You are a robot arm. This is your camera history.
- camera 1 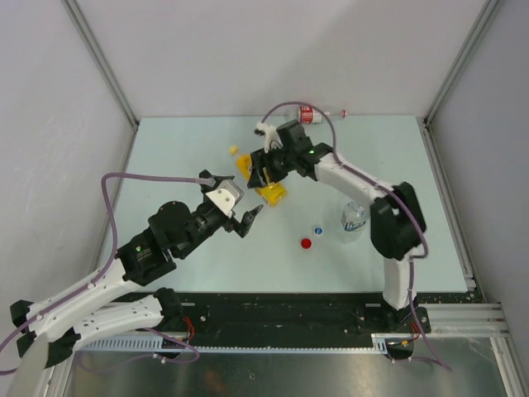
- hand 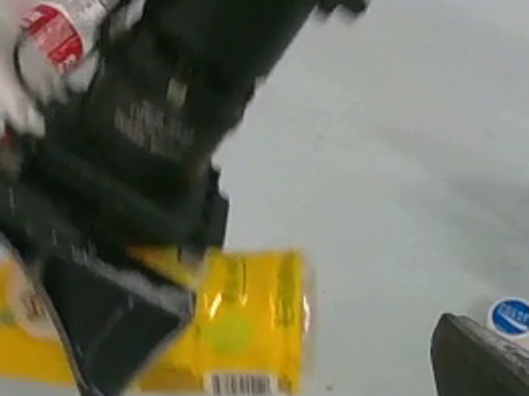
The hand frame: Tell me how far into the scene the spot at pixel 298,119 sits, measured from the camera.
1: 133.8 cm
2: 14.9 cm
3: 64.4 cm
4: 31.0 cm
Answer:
3
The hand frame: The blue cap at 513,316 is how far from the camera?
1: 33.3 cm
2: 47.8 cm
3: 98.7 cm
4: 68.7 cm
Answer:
2
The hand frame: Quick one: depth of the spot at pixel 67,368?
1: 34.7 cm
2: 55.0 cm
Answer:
1
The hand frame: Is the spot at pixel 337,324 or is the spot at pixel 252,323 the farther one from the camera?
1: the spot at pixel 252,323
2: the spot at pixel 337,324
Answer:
2
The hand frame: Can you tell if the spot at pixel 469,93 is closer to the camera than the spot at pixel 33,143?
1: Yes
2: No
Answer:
2
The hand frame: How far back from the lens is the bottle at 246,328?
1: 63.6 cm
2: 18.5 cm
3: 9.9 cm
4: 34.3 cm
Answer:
4
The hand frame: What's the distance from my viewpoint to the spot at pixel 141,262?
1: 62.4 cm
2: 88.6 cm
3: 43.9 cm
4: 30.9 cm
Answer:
4
